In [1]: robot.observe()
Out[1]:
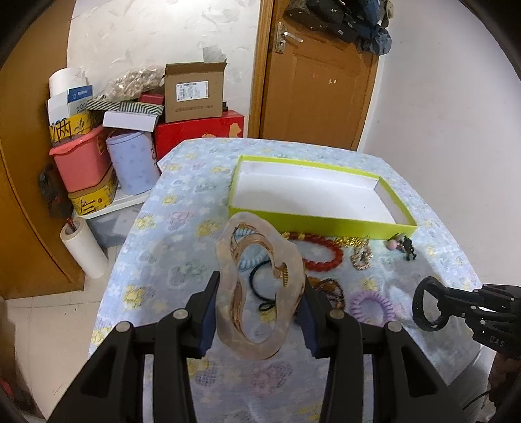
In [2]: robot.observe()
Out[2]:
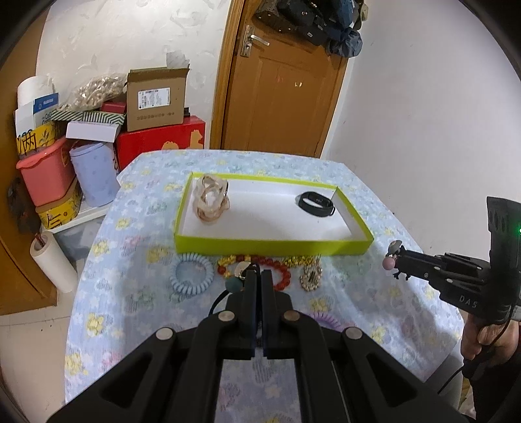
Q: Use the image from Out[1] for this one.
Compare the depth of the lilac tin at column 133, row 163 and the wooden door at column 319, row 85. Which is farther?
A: The wooden door
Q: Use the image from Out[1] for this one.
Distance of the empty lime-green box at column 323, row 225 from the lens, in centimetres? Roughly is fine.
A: 23 cm
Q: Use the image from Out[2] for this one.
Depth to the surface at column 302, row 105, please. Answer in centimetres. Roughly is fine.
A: 115 cm
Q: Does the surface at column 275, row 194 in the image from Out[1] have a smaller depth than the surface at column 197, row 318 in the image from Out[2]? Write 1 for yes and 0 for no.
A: 0
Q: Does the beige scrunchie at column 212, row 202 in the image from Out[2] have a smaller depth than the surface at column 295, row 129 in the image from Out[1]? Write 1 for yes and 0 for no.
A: 1
